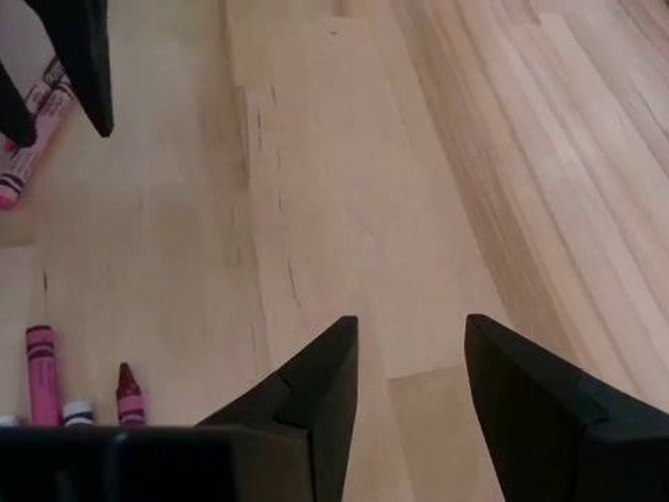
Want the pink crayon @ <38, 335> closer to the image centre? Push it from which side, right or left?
left
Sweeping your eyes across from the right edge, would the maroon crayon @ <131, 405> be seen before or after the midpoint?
after
